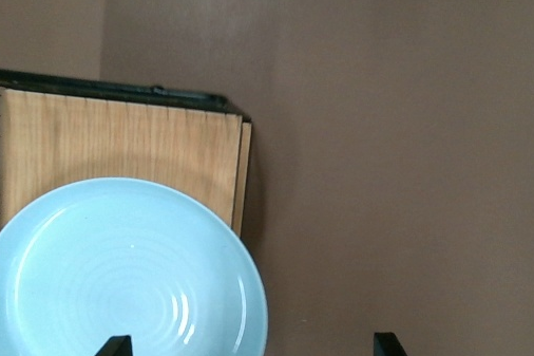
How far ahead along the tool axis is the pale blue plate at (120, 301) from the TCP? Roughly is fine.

0.10 meters

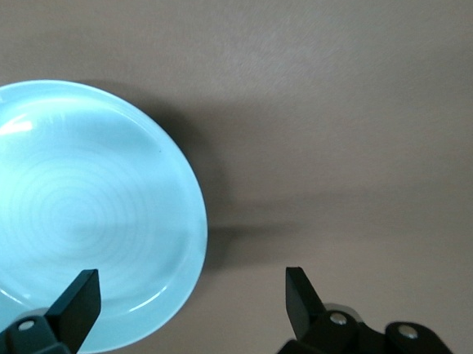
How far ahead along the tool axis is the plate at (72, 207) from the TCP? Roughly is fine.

0.06 meters

